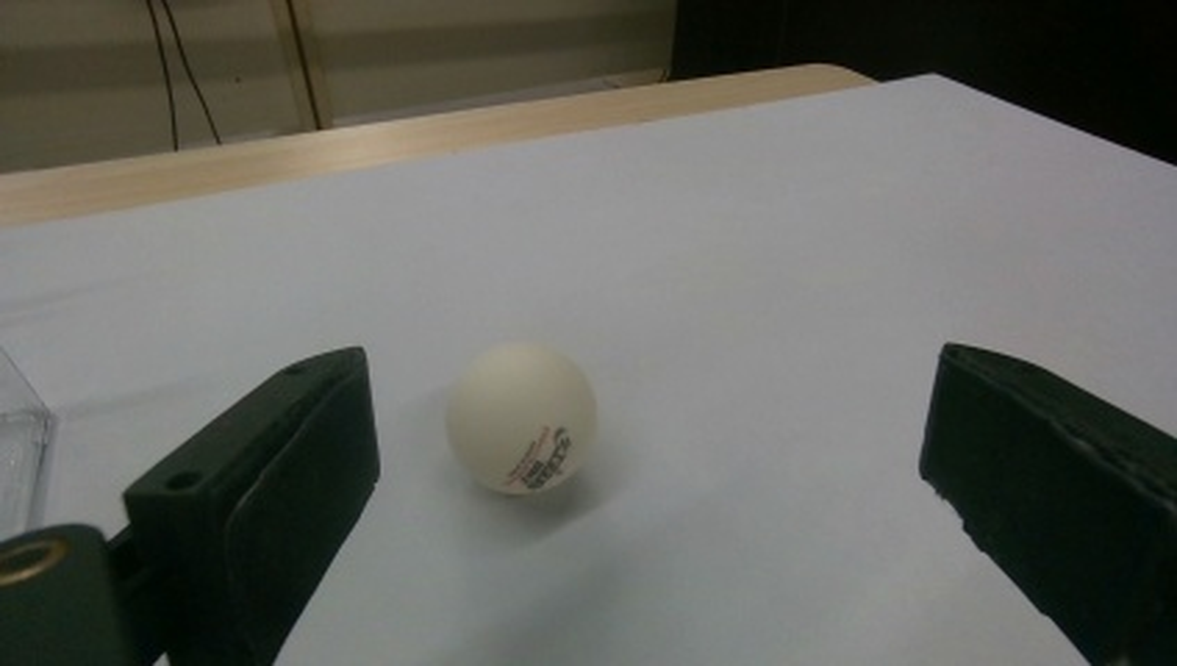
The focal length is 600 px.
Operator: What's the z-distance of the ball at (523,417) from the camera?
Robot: 14.5 cm
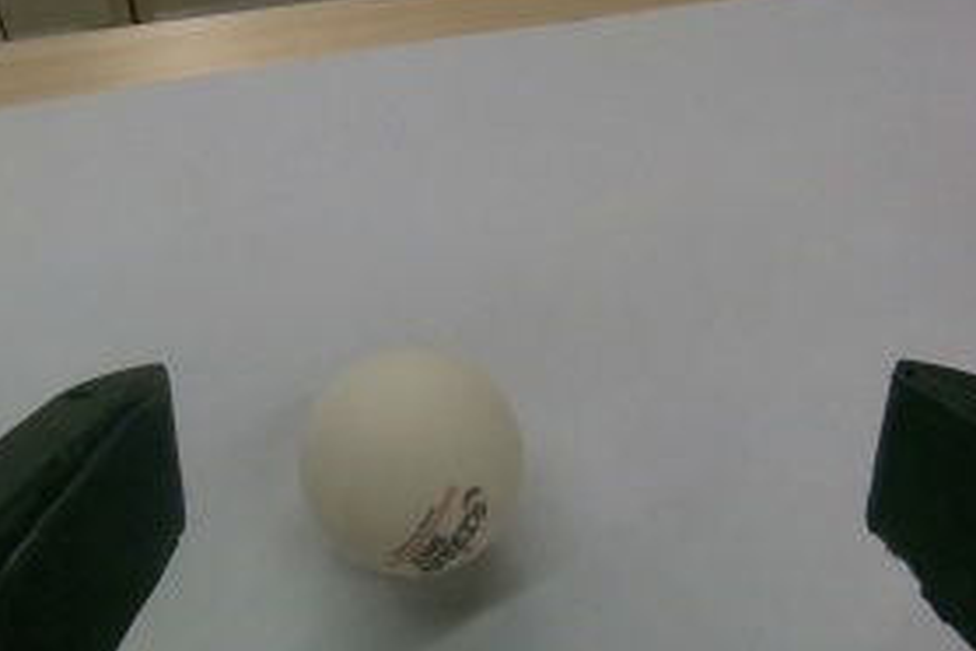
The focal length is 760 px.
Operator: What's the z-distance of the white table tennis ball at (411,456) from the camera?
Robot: 12.1 cm
